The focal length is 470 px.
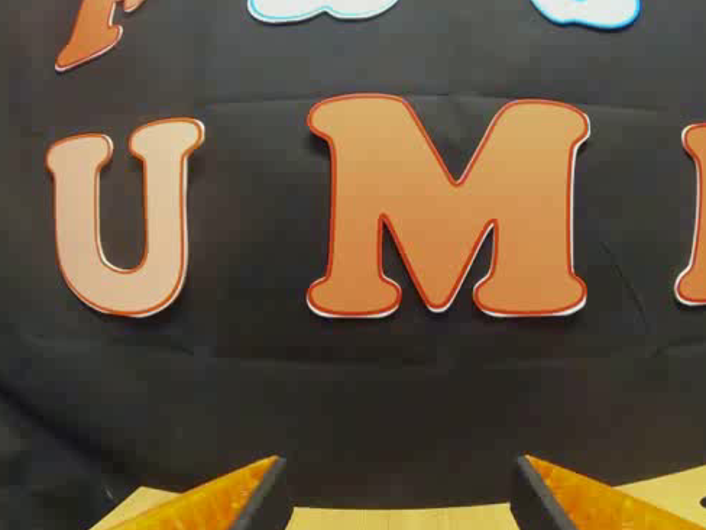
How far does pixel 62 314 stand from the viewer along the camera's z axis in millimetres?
676

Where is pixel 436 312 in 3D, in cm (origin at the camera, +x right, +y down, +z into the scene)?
(11.0, 7.1, 60.7)

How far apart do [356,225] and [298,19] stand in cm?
37.0

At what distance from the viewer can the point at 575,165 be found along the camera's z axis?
0.560 metres

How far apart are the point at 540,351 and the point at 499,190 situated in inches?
10.23

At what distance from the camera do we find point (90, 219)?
659 mm

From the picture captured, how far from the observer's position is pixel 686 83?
20.98 inches

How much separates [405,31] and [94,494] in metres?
1.116

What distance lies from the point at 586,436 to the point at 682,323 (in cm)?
24.8

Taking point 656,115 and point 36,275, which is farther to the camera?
point 36,275

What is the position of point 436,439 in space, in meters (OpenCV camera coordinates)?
(0.120, 0.298, 0.643)

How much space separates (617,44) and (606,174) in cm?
24.9

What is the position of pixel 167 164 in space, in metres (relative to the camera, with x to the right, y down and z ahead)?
(-0.275, -0.165, 0.627)

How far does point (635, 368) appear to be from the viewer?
1.921ft

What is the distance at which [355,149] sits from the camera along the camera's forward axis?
1.939 feet

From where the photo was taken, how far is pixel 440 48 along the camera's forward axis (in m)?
0.582

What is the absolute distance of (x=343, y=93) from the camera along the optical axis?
1.960 feet

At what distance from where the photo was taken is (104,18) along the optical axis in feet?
2.126

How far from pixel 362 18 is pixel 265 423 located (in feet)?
2.317
